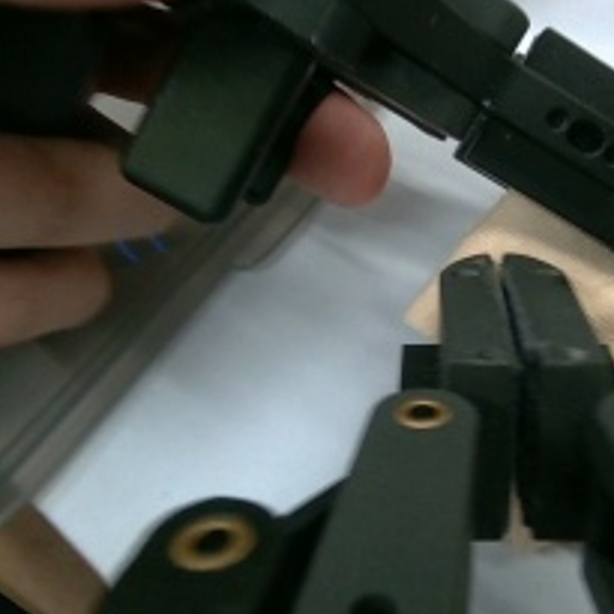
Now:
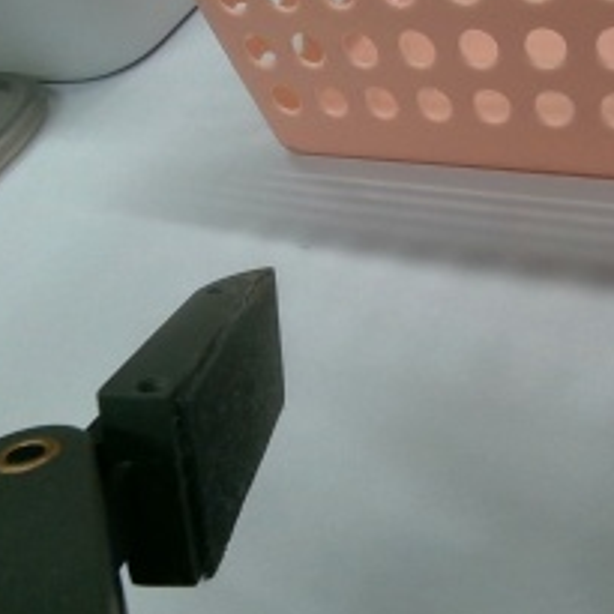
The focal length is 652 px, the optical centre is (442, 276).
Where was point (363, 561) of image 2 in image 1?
out of view
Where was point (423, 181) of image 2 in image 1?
out of view
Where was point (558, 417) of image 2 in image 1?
out of view
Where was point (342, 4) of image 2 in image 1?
out of view
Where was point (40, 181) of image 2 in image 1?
hidden
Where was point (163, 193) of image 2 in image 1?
out of view
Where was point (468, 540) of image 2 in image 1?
out of view
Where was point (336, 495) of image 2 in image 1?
out of view
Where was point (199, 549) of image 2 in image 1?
on the gripper
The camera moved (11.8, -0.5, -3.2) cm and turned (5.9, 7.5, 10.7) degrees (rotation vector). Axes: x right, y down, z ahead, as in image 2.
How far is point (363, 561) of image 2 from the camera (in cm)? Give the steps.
Same point in image 1: out of view, so can't triangulate
Depth ≈ 11.5 cm
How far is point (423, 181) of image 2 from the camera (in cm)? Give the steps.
Same point in image 1: out of view, so can't triangulate
Depth ≈ 17.7 cm
